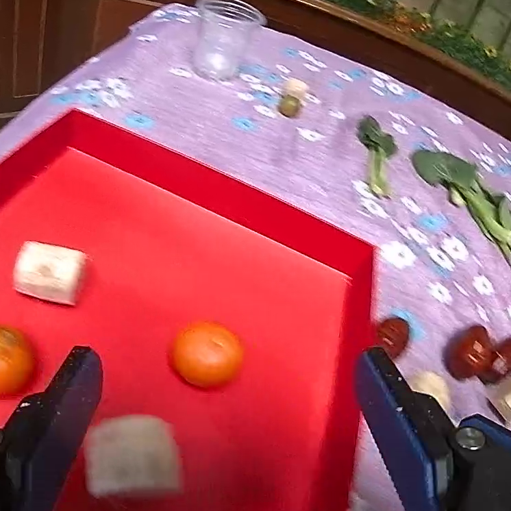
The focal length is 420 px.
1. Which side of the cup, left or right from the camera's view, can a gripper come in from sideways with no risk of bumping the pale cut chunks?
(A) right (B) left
A
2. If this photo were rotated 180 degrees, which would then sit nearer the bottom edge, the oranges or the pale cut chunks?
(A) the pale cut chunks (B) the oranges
A
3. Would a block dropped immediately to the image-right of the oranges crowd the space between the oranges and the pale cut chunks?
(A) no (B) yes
A
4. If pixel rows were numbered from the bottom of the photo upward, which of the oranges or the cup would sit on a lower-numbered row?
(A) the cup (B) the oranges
B
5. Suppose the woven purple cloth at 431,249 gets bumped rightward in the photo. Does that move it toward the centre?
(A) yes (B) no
B
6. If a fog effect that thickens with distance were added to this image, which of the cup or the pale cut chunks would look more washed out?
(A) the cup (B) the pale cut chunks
A
